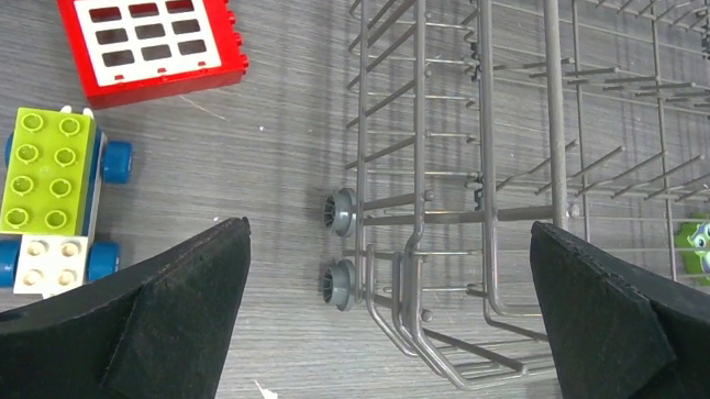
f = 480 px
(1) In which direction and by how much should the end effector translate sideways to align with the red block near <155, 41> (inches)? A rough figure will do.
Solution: Probably 6in left.
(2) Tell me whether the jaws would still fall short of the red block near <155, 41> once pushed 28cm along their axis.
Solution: No
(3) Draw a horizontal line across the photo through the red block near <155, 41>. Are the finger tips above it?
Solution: No.
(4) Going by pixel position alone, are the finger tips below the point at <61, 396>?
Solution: No.
